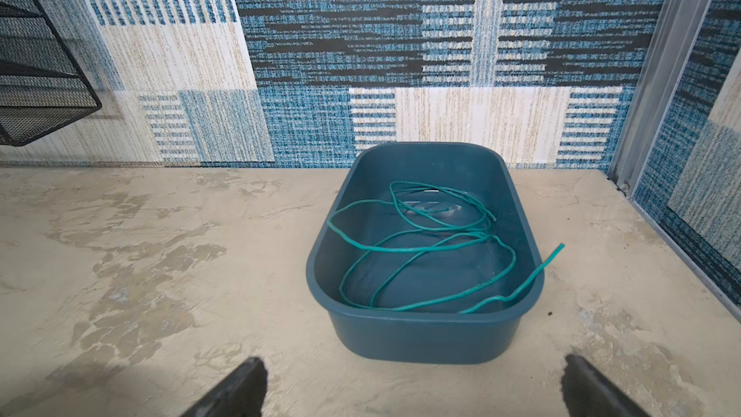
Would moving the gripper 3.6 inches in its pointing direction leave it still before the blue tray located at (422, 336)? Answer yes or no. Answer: No.
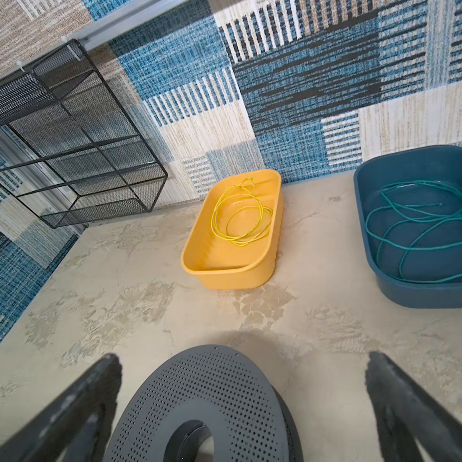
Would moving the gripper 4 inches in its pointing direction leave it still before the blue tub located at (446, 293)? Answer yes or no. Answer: Yes.
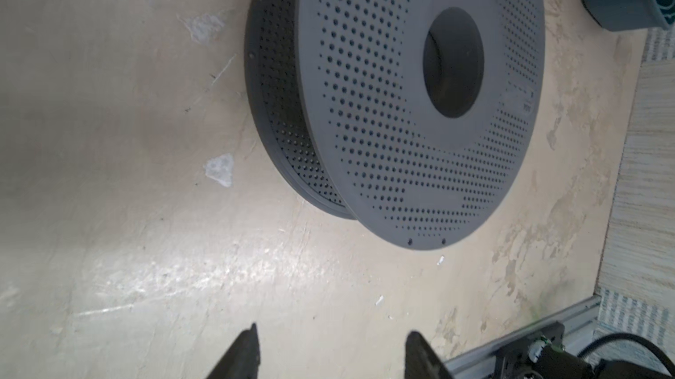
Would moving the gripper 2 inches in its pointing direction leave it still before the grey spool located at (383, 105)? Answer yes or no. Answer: Yes.
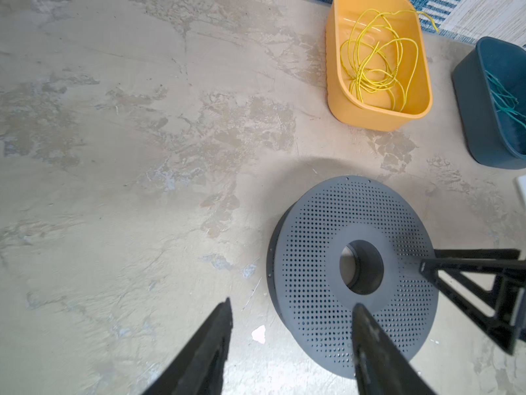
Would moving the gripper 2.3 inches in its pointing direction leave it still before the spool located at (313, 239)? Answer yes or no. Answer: Yes.
